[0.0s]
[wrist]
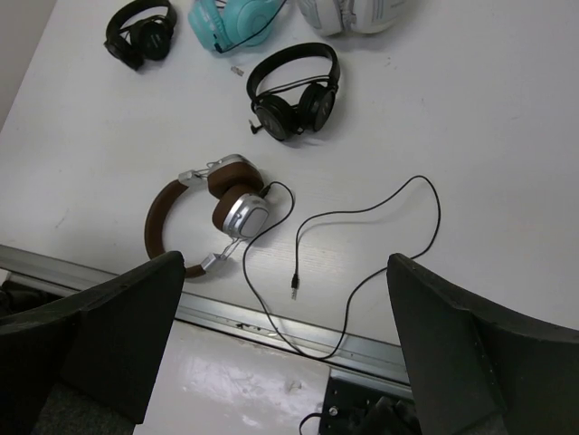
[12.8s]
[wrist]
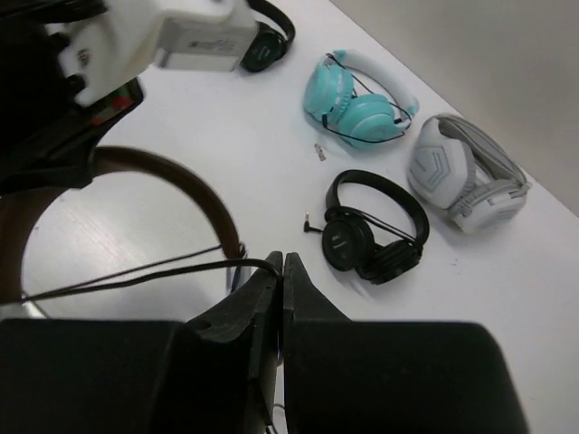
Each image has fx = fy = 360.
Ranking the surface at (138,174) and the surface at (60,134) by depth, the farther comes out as the surface at (138,174).
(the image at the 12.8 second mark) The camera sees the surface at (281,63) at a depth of 0.588 m.
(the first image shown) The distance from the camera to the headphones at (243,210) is 0.471 m.
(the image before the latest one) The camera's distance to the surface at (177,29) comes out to 0.692 m.
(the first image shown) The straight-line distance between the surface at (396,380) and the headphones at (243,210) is 0.285 m.
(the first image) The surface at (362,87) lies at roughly 0.544 m from the camera.
